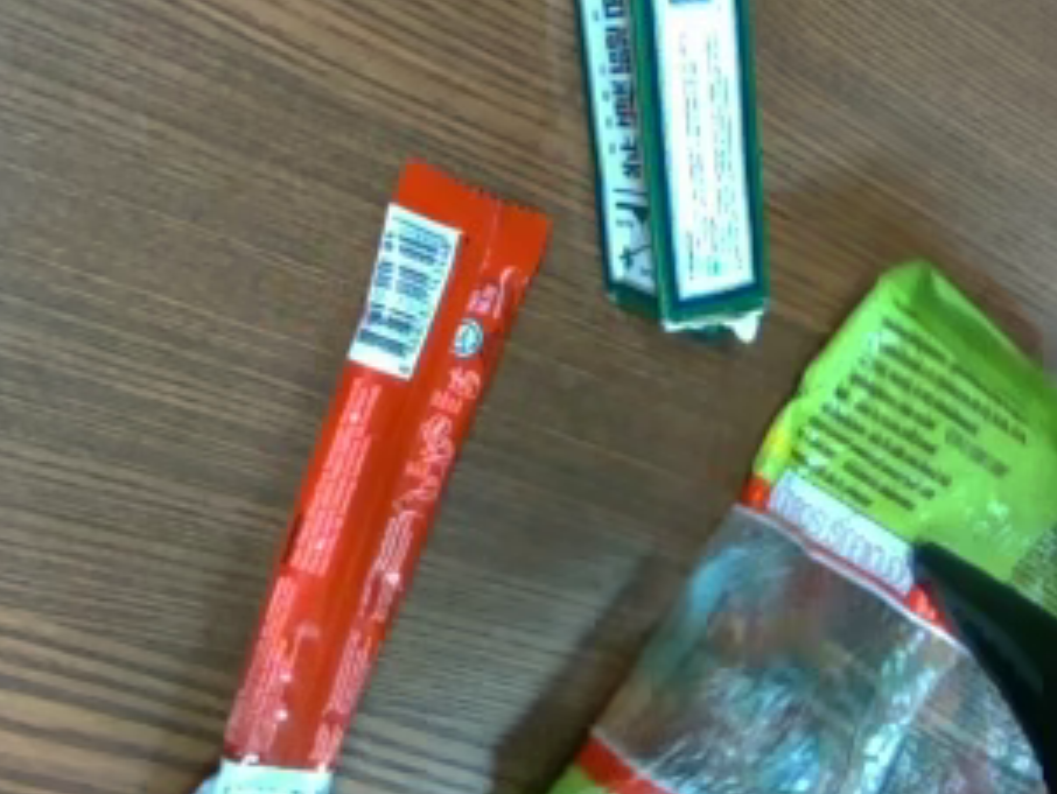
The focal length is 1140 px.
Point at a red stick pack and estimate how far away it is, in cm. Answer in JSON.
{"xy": [463, 239], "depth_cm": 23.8}
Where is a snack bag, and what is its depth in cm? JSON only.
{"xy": [799, 781], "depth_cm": 27.1}
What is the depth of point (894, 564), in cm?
27.3
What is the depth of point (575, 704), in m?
0.272
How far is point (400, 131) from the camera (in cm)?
23.4
